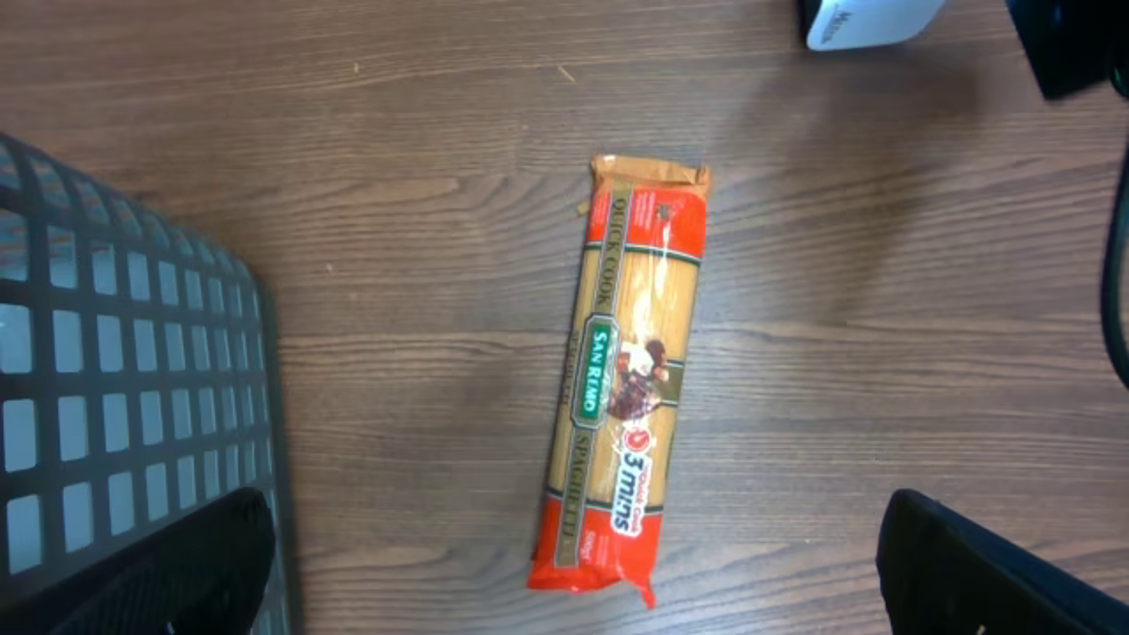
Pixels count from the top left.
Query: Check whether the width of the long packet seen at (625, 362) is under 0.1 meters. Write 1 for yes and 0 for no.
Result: 1
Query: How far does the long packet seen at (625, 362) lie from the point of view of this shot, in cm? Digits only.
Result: 40.1
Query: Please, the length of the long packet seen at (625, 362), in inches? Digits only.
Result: 12.2
